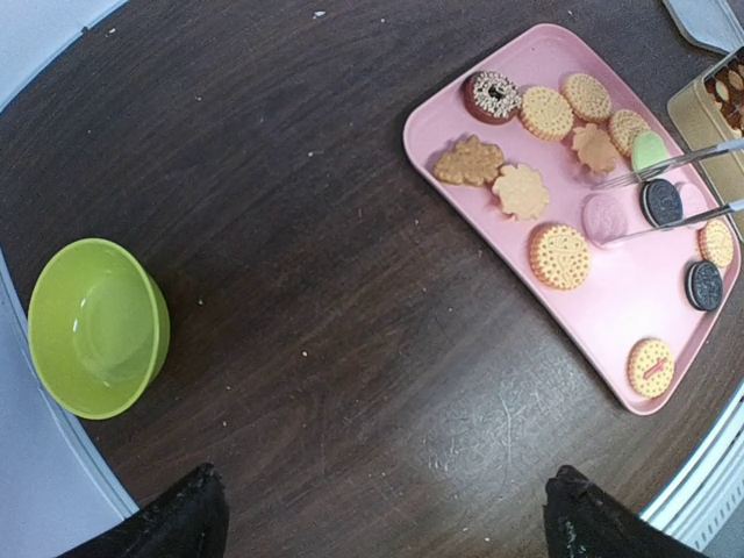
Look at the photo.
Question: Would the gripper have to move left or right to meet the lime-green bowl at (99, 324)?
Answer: left

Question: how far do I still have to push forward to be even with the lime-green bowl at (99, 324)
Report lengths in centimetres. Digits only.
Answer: 13.8

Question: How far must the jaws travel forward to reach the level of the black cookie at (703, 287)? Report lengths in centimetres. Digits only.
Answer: 18.6

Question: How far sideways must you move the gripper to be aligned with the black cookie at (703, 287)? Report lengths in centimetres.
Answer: right by 28.4

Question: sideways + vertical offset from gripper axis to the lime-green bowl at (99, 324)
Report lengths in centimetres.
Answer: left by 20.8; down by 3.2

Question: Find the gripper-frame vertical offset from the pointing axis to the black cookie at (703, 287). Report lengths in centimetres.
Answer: down by 2.1

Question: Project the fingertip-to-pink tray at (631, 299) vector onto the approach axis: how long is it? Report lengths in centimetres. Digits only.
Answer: 18.5

